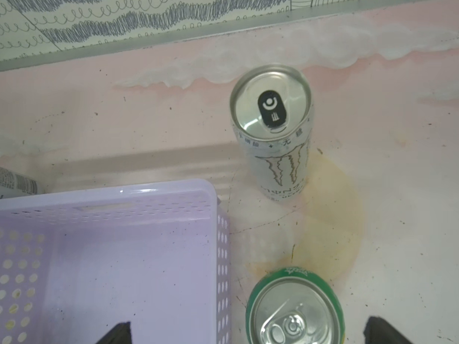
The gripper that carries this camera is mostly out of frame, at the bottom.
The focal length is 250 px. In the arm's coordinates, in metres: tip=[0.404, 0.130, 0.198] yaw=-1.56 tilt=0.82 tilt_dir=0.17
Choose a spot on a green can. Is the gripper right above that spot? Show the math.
Green can: at (296, 324)
Going straight down, the gripper lands at: (266, 315)
Offset right in the image: about 0.019 m
Offset up in the image: about -0.004 m
Image right, in the arm's axes = (cos(yaw), sin(yaw)) = (cos(-1.56), sin(-1.56)) = (0.011, -1.000)
Image up, in the arm's axes = (-sin(yaw), cos(yaw)) = (1.000, 0.011)
Move = offset right * image right + offset up * image up = 0.019 * (0.011, -1.000) + (-0.004) * (1.000, 0.011) = (-0.004, -0.019) m
Goal = tip + move = (0.404, 0.130) + (-0.004, -0.019) = (0.400, 0.111) m
Distance to move = sqrt((-0.004)^2 + (-0.019)^2) = 0.019 m
Lined up (within 0.02 m)? 0.019 < 0.02, so yes
